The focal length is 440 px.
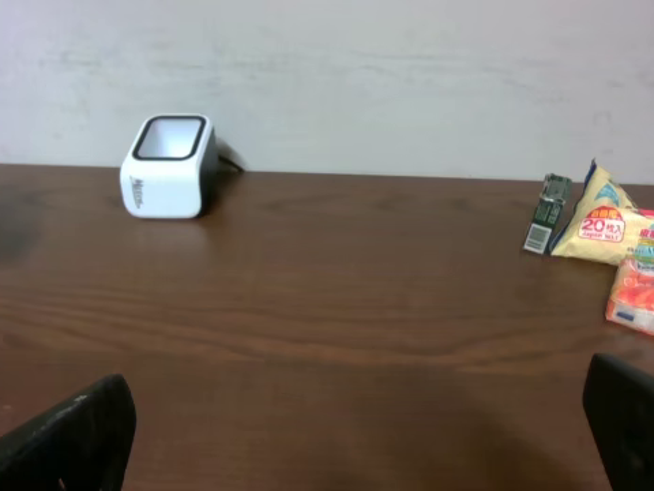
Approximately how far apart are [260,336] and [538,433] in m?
0.21

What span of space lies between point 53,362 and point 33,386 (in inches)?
0.89

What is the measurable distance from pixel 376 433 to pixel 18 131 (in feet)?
2.07

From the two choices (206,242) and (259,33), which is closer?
(206,242)

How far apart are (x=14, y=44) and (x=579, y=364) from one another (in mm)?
702

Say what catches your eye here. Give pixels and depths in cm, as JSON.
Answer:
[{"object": "barcode scanner", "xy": [168, 165], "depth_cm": 47.1}]

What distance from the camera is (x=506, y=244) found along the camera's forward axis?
0.46 m

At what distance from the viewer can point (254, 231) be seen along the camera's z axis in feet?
1.59

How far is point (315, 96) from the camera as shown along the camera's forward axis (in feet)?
1.78

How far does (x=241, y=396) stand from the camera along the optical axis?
0.990 ft

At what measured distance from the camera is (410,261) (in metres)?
0.43

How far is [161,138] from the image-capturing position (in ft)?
1.66

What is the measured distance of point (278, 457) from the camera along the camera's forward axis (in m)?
0.26

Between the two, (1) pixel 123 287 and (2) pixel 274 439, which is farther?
(1) pixel 123 287

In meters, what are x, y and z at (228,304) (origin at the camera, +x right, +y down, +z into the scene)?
(-0.084, 0.051, 0.383)

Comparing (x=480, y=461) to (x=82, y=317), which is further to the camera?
(x=82, y=317)

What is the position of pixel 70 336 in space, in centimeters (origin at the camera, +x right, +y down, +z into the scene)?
(-20.1, 7.1, 35.5)

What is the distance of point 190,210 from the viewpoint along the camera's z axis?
19.25 inches
